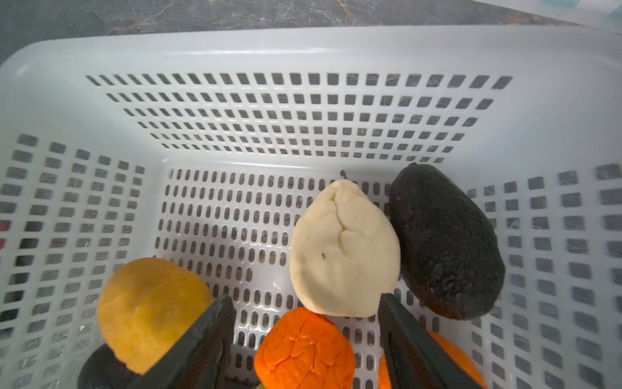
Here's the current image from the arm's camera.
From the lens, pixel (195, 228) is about 21 cm away.
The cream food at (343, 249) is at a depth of 12 cm.
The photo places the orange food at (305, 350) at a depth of 13 cm.
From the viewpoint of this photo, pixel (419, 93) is 12 cm away.
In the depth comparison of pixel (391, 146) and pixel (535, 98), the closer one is pixel (535, 98).
